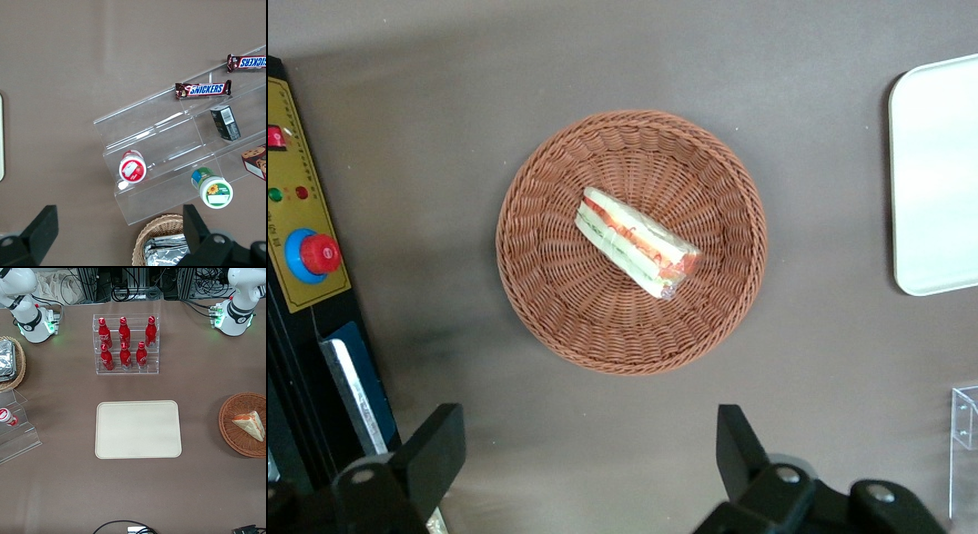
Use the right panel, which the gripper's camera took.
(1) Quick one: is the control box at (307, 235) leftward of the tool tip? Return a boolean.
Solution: true
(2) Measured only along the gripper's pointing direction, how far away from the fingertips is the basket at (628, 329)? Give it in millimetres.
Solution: Still 366 mm.
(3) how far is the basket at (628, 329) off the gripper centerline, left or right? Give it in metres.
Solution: 0.018 m right, approximately.
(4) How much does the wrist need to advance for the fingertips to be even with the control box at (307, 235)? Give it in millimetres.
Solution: 286 mm from the fingertips.
